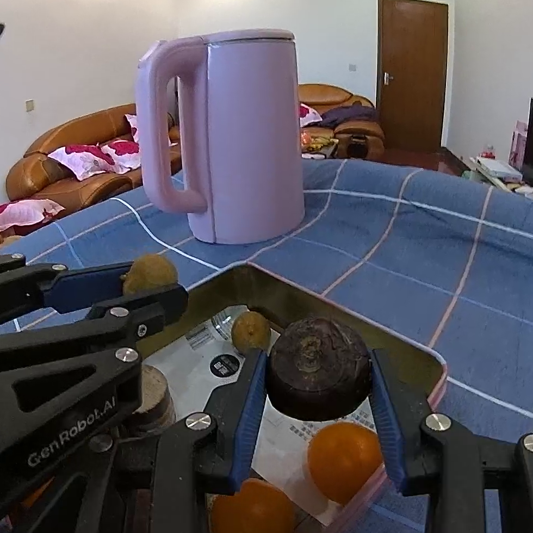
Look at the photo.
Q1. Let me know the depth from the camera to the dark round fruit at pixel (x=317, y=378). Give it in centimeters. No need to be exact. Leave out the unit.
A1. 10

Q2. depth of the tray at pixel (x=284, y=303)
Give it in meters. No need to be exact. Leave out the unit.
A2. 0.21

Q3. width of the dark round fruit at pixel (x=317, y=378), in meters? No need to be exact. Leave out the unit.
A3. 0.03

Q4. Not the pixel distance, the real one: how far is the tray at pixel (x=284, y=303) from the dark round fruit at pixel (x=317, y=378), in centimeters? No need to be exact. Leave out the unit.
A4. 11

